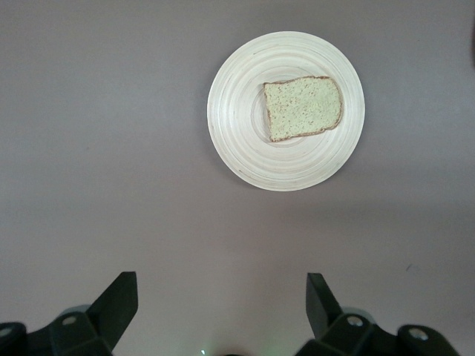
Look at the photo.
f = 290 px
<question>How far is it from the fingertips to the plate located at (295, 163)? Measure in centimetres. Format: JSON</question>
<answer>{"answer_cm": 44.6}</answer>
